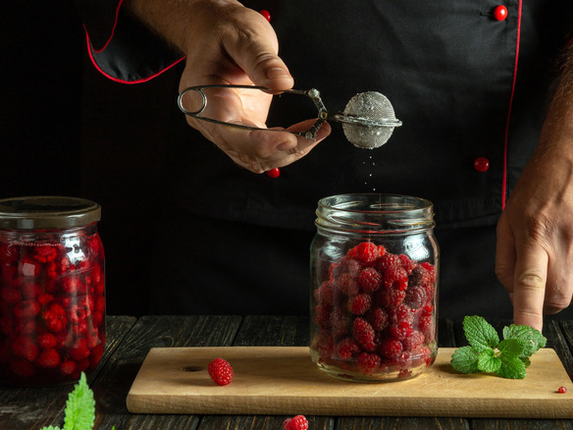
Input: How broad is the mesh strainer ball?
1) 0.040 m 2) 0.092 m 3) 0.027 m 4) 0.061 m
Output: 1
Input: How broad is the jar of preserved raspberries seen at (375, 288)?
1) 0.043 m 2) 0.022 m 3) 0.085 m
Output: 3
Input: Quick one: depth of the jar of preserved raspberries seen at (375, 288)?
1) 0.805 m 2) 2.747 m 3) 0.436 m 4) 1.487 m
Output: 1
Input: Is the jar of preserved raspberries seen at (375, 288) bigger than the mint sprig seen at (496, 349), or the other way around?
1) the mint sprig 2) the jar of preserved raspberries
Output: 2
